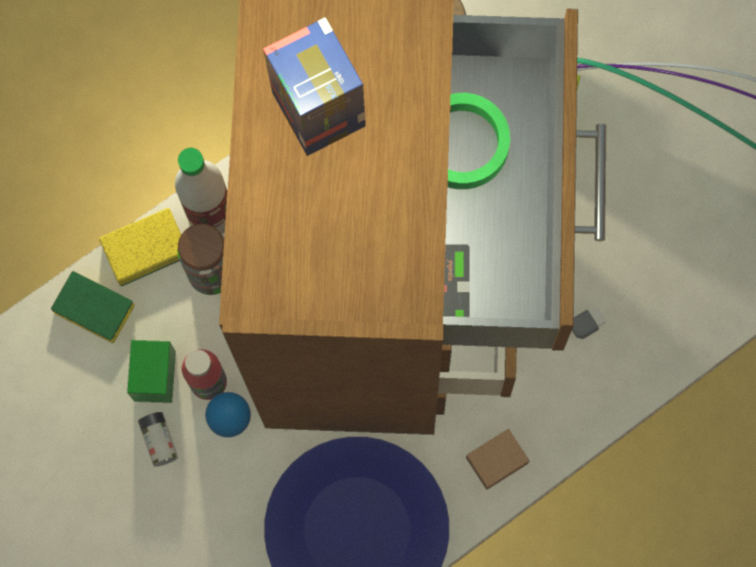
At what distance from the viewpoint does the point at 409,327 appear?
1756 mm

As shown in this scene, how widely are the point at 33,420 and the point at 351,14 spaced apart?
2.499ft

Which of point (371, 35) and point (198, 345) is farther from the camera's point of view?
point (198, 345)

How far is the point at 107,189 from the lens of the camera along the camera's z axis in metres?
3.14

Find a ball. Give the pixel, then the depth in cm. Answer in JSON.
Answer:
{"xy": [228, 414], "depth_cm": 224.4}

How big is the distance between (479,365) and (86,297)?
0.52 meters

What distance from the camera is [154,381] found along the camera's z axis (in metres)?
2.25

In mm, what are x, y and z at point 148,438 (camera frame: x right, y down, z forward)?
(-284, 193, 2265)

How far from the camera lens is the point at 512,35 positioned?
74.93 inches

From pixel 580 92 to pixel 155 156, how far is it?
3.263 feet

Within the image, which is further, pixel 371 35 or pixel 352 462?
pixel 352 462

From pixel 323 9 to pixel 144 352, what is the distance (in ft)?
1.98

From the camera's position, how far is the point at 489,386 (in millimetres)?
2100

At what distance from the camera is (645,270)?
7.673 feet

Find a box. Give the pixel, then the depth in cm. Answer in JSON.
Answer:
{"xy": [316, 86], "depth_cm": 169.0}

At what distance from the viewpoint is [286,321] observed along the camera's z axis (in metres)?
1.76

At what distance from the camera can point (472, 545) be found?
2.26 meters

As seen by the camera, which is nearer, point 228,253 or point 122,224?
point 228,253

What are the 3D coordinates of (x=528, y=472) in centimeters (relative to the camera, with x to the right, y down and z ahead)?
(18.8, 23.5, 227.8)
